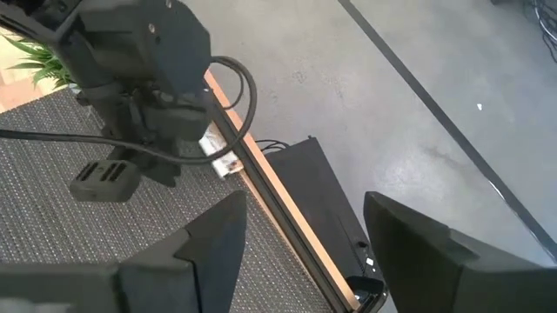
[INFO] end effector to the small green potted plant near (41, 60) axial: 24.1 centimetres
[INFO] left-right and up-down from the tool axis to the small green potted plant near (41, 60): left 28.2 centimetres / up 4.7 centimetres
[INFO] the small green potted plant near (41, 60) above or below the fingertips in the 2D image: above
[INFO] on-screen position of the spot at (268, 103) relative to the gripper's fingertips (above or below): above
